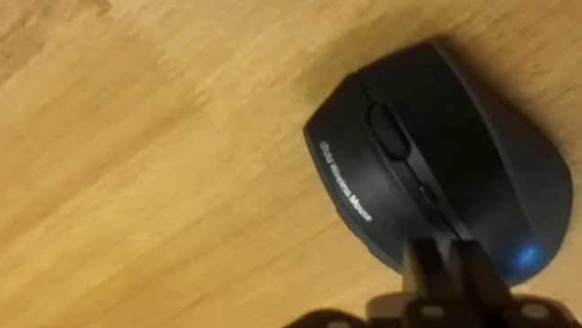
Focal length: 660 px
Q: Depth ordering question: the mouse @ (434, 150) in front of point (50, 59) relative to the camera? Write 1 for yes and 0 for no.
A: 1
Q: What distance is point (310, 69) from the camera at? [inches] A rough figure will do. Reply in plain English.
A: Its depth is about 9 inches.
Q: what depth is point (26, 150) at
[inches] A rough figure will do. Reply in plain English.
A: I'd estimate 10 inches.
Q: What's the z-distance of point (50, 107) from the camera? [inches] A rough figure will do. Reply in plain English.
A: 10 inches.
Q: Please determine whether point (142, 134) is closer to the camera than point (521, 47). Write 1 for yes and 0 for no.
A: 0
